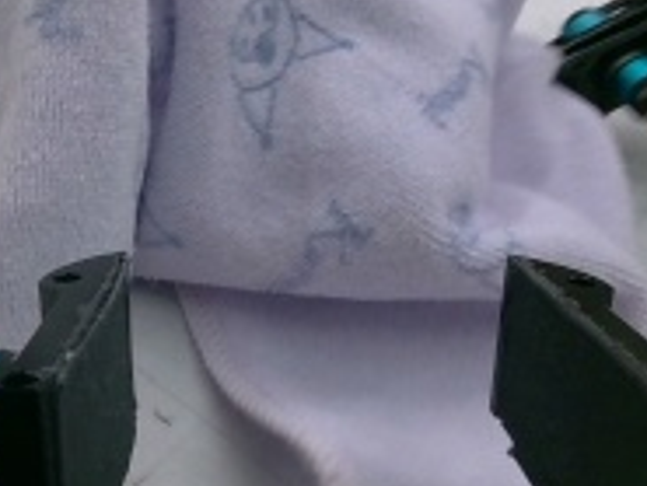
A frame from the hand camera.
1. How much distance separates the camera from the towel at (x=288, y=82)? I need it in millimeters. No need to be exact.
156 mm
2. Tell me which of the point at (x=403, y=249) and the point at (x=19, y=277) is more distant from the lens.
the point at (x=403, y=249)
3. So which is further, the point at (x=22, y=410) or the point at (x=236, y=424)?
the point at (x=236, y=424)
4. Looking at this photo, what's the depth of the point at (x=243, y=232)? I need it in millimeters. No need to be exact.
154 mm
5. depth from camera for the point at (x=113, y=208)
I need it in millimeters. No need to be exact.
130 mm
6. what depth is the point at (x=75, y=82) at
I need it in millimeters. No need to be exact.
133 mm
7. Tell me how far it is between the towel at (x=288, y=82) and the point at (x=243, y=232). I need it in millimeters. No need to be exact.
32 mm
